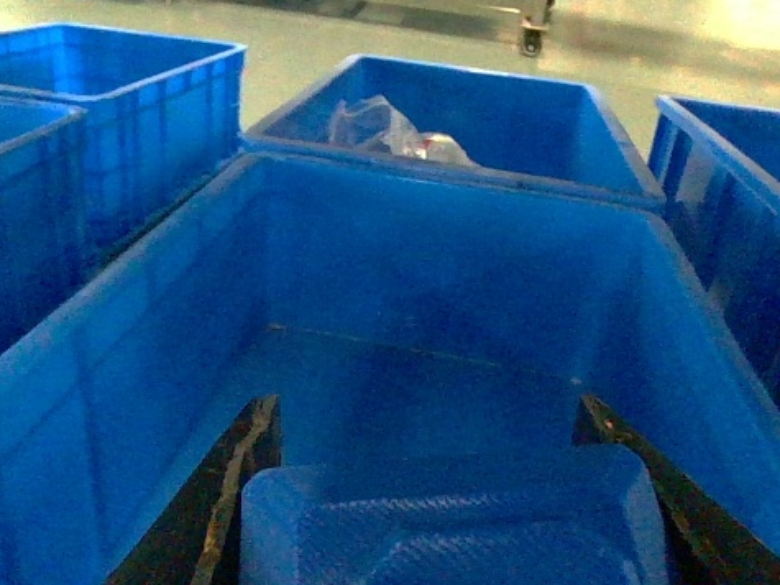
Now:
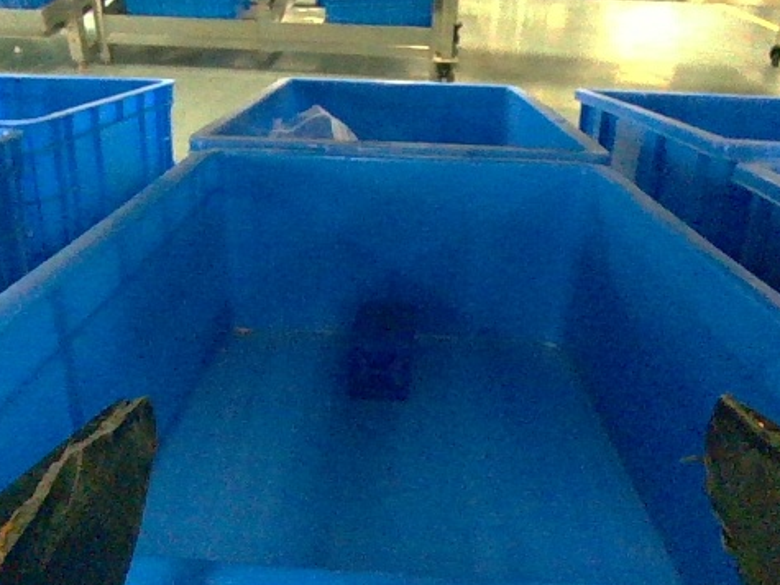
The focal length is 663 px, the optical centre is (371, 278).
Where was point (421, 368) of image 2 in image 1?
[441, 393]
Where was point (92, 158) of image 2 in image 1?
[157, 130]
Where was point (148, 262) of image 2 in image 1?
[180, 281]
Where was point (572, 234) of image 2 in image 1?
[612, 279]
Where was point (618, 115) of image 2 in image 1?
[693, 139]
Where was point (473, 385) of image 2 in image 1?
[489, 418]
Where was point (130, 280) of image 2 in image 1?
[159, 302]
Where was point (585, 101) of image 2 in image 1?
[664, 111]
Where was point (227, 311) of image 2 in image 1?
[262, 309]
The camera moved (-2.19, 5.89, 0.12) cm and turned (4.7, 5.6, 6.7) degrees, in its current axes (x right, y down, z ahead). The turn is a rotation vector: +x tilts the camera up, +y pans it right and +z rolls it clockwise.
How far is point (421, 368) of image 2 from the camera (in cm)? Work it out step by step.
Match in image 1: (441, 393)
Lens distortion: small
Without the rotation = (441, 393) rotated by (-4.7, -5.6, -6.7) degrees = (393, 444)
Parallax in y = 444 − 368 = 76 px
Pixels from centre = 444 − 278 = 166 px
Depth = (focal length × move down − pixels from centre × move ahead) / parallax = (663 × 5.89 − 166 × 0.12) / 76 = (3905.07 − 19.92) / 76 = 3885.15 / 76 = 51.1 cm
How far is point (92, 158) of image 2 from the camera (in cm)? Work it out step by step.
Match in image 1: (157, 130)
Lens distortion: small
Without the rotation = (157, 130) rotated by (-4.7, -5.6, -6.7) degrees = (73, 212)
Parallax in y = 212 − 158 = 54 px
Pixels from centre = 212 − 278 = -66 px
Depth = (focal length × move down − pixels from centre × move ahead) / parallax = (663 × 5.89 − (-66) × 0.12) / 54 = (3905.07 − (-7.92)) / 54 = 3912.99 / 54 = 72.5 cm
